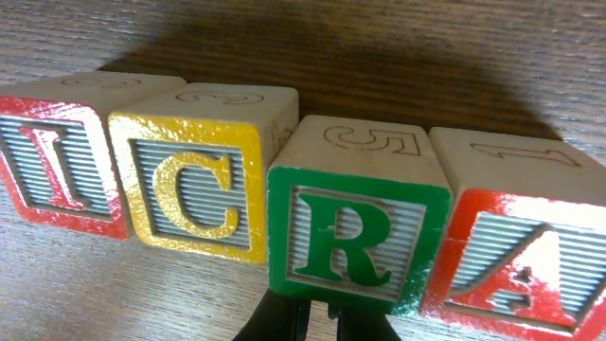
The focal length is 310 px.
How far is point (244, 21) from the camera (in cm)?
7.2
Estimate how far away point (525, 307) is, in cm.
5.4
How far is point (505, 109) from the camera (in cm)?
6.8
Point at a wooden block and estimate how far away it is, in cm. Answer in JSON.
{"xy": [358, 199], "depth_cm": 5.0}
